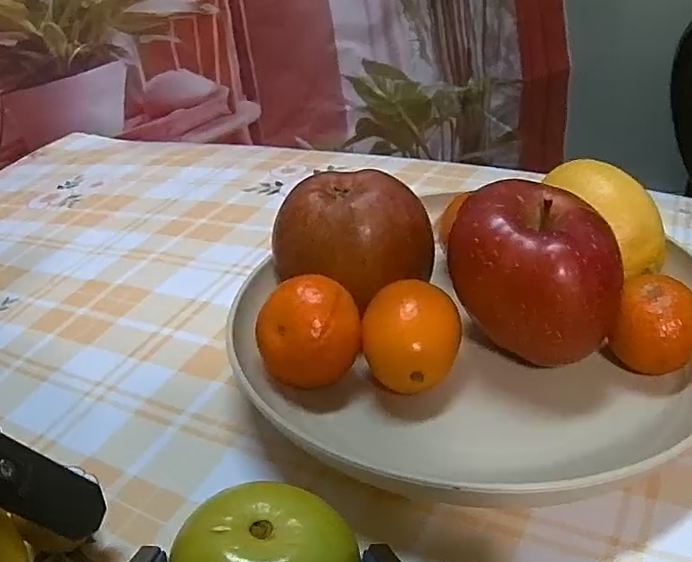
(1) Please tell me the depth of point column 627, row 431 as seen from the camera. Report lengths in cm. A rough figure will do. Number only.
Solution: 21
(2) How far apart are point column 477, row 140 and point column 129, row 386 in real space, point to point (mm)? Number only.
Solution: 784
